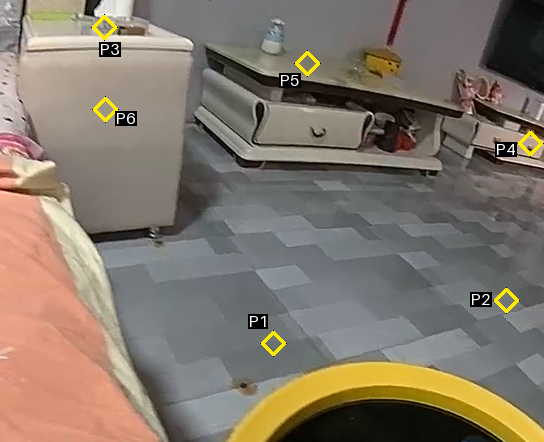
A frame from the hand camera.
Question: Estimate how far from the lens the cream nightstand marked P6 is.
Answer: approx. 1.16 m

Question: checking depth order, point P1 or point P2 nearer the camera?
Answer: point P1

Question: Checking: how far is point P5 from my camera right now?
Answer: approx. 2.37 m

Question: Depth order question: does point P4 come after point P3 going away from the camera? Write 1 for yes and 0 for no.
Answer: 1

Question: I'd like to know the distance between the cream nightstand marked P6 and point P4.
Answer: approx. 3.67 m

